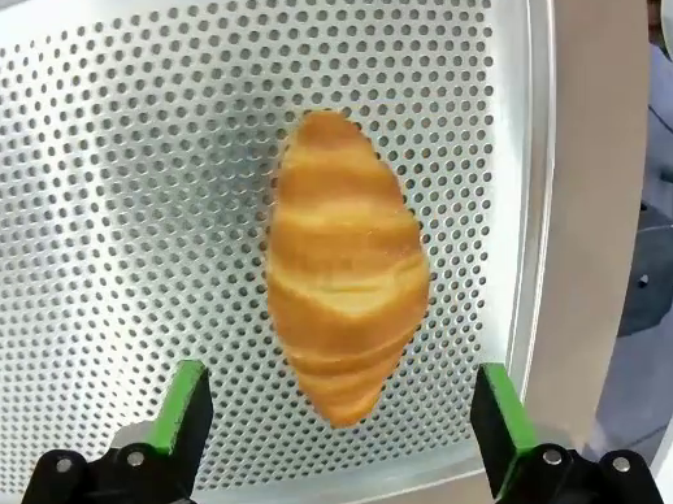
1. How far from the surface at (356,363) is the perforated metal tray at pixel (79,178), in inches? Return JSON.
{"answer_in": 5.6}
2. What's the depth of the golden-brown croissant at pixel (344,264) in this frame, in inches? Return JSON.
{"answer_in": 6.7}
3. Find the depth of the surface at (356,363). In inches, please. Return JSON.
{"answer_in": 7.3}
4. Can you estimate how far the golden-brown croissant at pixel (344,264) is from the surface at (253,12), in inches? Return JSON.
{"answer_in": 4.3}
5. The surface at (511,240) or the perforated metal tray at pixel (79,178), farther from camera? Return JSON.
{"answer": "surface at (511,240)"}
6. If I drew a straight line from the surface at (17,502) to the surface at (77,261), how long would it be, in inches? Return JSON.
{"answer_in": 7.8}
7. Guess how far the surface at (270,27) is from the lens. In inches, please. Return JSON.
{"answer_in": 7.0}
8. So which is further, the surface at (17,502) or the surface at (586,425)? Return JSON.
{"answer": "surface at (586,425)"}
